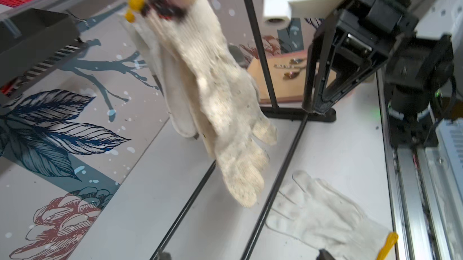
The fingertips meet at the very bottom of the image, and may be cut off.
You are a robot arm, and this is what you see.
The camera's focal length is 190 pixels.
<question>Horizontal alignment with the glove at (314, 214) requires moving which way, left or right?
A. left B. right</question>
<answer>B</answer>
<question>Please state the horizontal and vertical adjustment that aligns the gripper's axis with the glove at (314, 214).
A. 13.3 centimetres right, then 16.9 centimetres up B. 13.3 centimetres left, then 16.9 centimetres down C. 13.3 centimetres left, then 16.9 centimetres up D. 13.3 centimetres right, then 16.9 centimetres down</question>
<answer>D</answer>
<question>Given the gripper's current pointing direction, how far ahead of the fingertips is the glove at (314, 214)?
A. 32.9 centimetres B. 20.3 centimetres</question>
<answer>B</answer>
